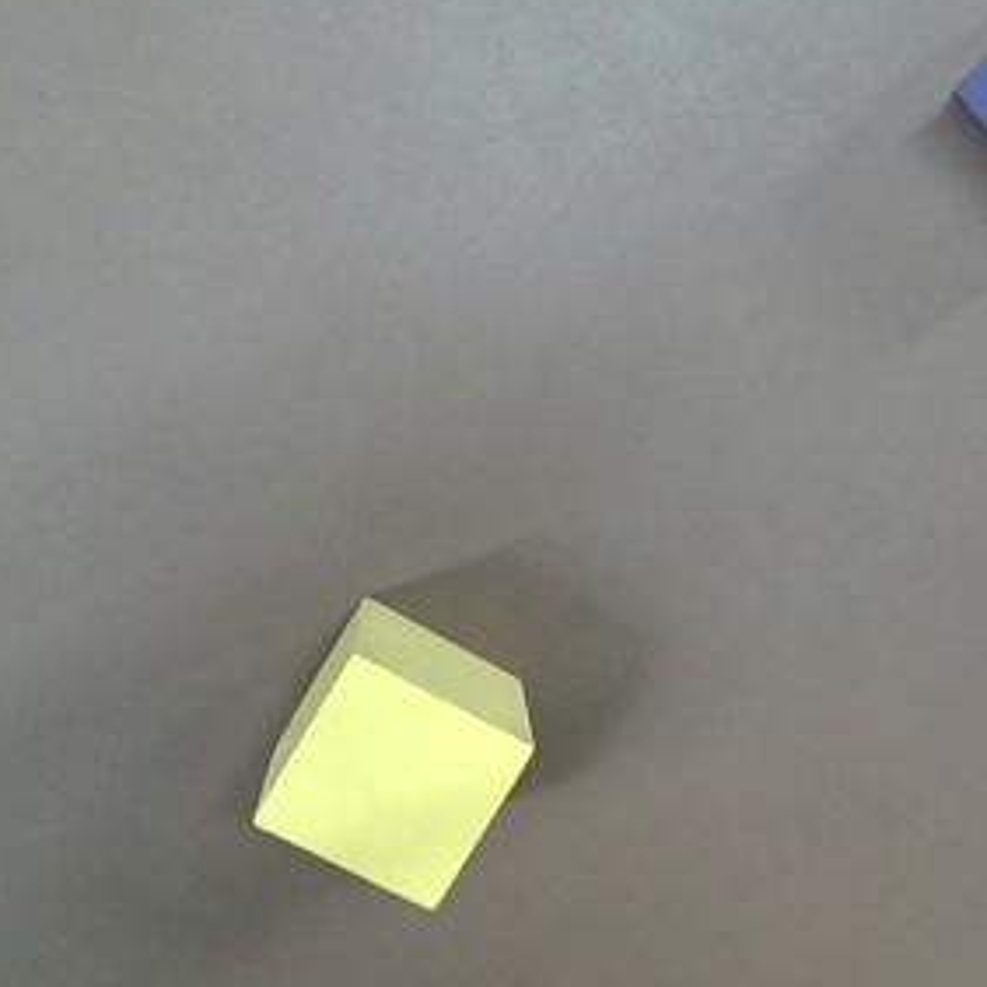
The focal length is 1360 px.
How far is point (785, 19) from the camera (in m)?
0.408
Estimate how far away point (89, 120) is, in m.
0.391
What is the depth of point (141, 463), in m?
0.418
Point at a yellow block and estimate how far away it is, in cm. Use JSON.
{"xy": [400, 757], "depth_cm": 38.9}
